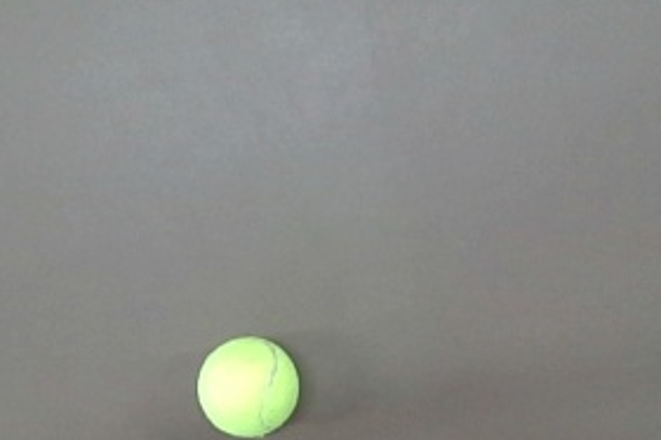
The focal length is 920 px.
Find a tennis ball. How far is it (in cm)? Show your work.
Location: (245, 382)
Endpoints: (198, 387), (297, 387)
Size in the image = 297 - 198 = 99 px
Real size ≈ 6.4 cm
Depth = focal length · real size / size in the image = 920 · 6.4 / 99 = 59.5 cm
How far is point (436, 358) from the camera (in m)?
0.630
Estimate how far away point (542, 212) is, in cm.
61.8
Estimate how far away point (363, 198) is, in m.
0.621
